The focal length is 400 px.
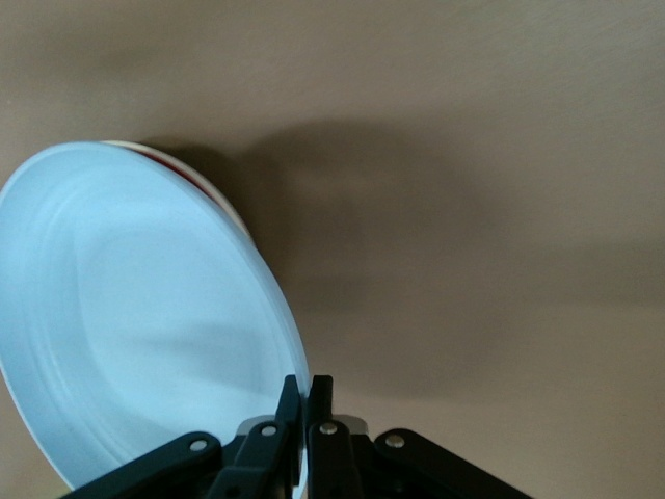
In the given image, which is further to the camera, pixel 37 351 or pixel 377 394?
pixel 377 394

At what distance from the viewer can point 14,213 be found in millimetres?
200

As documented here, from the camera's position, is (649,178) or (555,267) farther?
(555,267)

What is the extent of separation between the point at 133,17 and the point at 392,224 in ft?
0.693

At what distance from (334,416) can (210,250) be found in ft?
0.313

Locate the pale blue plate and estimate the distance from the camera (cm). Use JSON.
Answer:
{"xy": [135, 322], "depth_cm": 21.9}

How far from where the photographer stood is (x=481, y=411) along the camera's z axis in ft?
0.920

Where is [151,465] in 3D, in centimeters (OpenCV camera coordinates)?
(-4.6, 5.4, 10.0)

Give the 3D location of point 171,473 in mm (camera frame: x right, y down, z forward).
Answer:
(-40, 55, 98)

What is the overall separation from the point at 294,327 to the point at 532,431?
0.208 metres

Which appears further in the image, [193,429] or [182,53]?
[182,53]

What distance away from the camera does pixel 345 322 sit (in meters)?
0.292

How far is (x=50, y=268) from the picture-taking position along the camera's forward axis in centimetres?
22.4

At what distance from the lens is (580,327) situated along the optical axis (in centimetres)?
24.6

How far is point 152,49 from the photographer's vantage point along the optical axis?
0.844 feet

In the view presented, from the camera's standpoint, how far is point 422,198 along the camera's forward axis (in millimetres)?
244

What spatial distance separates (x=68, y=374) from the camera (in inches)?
9.15

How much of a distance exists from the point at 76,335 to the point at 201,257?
10.8 cm
